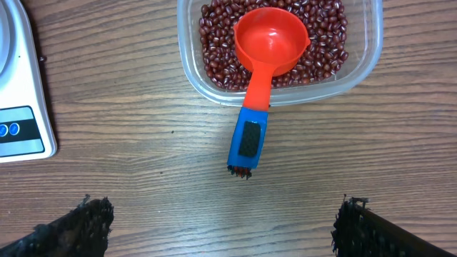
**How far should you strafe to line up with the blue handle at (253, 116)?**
2.0 cm to the right.

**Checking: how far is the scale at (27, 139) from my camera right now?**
26.4 cm.

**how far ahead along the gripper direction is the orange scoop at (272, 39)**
17.0 cm.

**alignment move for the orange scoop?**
4.4 cm to the right, then 5.6 cm up.

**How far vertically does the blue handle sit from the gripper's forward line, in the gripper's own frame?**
0.5 cm up.

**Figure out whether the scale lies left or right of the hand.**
Left.

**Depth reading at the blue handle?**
17.8 cm.

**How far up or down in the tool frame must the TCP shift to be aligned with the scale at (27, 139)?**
5.1 cm down.

